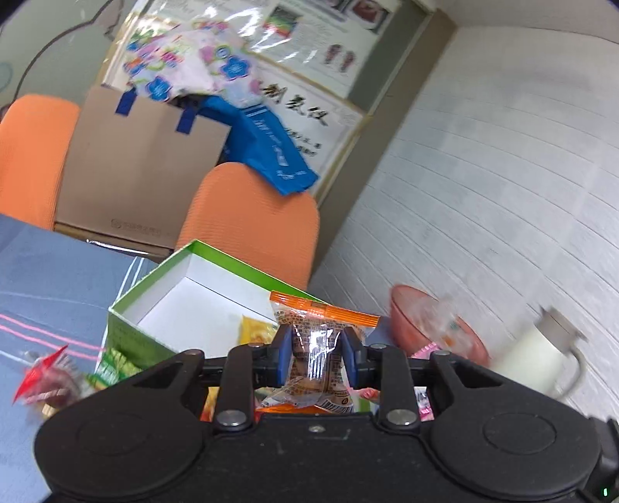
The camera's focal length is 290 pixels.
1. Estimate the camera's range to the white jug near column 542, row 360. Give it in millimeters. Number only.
352
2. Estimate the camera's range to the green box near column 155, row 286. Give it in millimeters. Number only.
300
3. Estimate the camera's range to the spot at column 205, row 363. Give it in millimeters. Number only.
93
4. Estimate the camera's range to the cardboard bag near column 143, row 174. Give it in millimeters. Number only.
599
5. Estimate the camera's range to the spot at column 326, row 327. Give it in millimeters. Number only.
139
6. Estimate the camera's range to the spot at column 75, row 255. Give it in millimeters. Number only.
298
